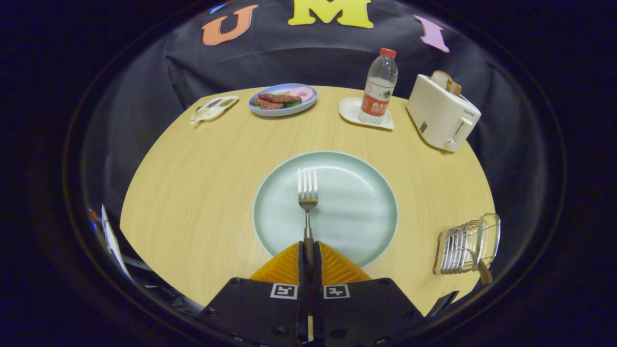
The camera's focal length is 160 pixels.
Question: Checking: how far is the pale green plate @ (356, 207) from the metal fork @ (307, 193)?
Answer: 82 mm

Question: Could you estimate how far the pale green plate @ (356, 207) is from the camera?
Answer: Close to 227 mm.

Question: Camera-to-white coaster @ (350, 112) range?
Answer: I'd estimate 395 mm.

Question: I'd like to know the distance between the small packet @ (214, 107) and the white coaster @ (350, 112).
Answer: The distance is about 455 mm.

Question: quick q: the small packet @ (214, 107) under 240 mm from the cam? True or false?
Answer: false

Question: Is the metal fork @ (307, 193) out past 100 mm from the camera? True or false?
Answer: true

Question: Out of pixel (347, 76) and pixel (399, 101), which one is the farther away?
Answer: The more distant is pixel (347, 76).

